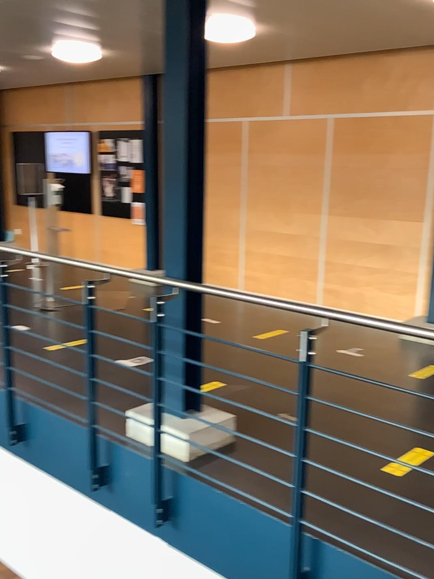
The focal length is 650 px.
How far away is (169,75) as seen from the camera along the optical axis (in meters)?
3.44

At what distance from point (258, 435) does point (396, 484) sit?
867 mm

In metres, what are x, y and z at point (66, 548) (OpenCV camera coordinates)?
(-0.96, 1.66, 4.13)

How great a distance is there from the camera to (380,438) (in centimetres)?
378

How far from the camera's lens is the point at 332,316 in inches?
104

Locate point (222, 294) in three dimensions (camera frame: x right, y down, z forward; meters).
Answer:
(0.02, 0.03, 3.04)

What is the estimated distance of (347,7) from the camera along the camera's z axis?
167 inches

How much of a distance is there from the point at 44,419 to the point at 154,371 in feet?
3.83

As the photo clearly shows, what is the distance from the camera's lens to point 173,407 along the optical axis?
3.43 meters

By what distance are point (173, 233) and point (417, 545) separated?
191 cm

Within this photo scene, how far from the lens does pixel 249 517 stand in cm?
295

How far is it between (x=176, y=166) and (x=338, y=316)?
51.0 inches

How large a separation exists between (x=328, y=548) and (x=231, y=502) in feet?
1.80

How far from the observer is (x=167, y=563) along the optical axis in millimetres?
3417

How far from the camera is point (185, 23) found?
3.33m

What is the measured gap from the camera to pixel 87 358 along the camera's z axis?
11.9ft

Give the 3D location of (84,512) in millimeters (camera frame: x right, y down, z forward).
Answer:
(-805, 1354, 3932)
